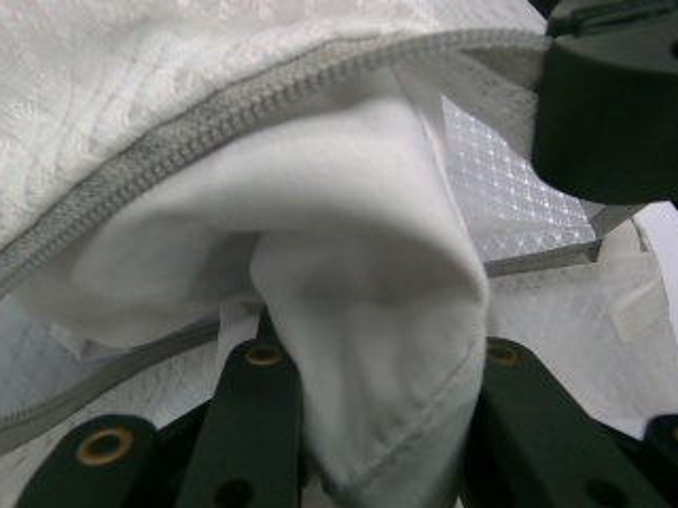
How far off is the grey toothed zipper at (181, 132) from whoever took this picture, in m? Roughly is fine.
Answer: 0.06 metres.
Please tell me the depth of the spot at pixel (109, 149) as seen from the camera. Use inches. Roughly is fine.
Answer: 2 inches.
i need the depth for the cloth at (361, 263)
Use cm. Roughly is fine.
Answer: 7 centimetres.
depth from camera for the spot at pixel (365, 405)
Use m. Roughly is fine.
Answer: 0.07 metres.
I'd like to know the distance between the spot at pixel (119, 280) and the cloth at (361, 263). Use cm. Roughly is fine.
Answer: 4 centimetres.
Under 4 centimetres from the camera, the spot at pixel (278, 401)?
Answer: No.
